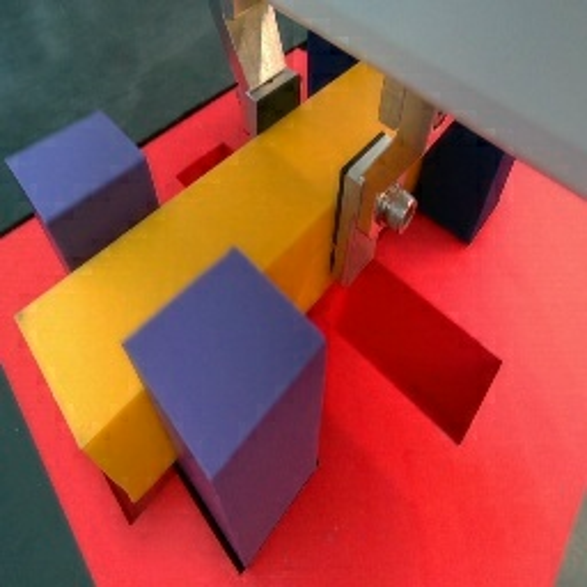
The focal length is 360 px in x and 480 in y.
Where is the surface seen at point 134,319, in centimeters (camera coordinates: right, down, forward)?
(-3.8, 0.4, 9.0)

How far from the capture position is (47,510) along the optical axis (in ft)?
0.53

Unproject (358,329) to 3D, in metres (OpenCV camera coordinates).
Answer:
(0.037, 0.013, 0.182)

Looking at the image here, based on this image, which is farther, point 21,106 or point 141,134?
point 141,134

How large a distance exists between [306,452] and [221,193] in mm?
65

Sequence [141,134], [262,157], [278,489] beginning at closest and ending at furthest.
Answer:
[278,489], [262,157], [141,134]

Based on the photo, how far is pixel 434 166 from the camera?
0.16 metres

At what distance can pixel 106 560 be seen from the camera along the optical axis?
0.10 metres

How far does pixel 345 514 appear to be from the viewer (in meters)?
0.11

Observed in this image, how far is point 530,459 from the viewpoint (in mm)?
114

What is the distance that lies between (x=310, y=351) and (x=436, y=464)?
0.228 ft

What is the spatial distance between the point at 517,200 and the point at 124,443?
18.8cm

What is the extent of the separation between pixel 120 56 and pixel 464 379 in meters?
0.31

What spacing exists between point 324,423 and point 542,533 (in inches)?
2.64

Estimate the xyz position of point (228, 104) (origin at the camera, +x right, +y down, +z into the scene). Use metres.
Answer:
(-0.037, -0.092, 0.229)

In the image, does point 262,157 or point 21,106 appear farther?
point 21,106

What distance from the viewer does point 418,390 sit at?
172mm

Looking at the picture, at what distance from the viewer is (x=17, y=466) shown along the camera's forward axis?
172 mm

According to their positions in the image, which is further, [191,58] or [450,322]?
[191,58]

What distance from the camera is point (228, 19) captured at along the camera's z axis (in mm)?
117

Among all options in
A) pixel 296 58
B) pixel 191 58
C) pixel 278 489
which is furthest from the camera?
pixel 191 58

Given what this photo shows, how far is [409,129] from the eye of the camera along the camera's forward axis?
96 millimetres

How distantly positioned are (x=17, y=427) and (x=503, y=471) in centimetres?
21.8
